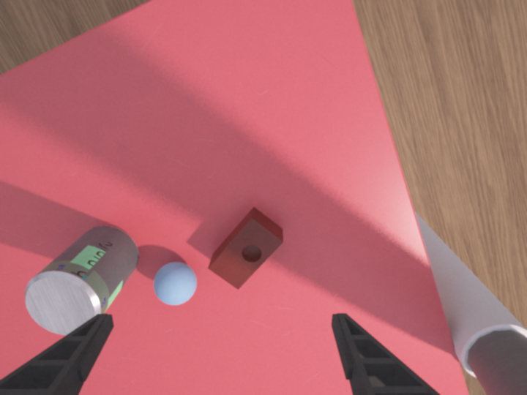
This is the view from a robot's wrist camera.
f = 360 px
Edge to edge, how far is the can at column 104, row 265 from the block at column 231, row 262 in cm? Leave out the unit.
9
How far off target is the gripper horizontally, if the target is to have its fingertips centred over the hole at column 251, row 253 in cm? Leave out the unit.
12
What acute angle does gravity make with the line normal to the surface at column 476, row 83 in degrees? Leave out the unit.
0
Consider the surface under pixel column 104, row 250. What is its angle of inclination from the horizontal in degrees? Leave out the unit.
90
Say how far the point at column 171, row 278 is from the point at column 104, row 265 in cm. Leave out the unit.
7
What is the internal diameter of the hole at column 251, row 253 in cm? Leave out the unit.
2
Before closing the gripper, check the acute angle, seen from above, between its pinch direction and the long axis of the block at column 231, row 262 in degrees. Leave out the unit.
52
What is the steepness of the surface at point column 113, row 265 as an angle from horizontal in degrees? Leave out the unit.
90
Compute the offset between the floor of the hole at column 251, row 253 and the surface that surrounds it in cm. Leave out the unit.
1
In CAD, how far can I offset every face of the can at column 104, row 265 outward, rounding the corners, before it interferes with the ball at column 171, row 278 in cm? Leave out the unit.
3
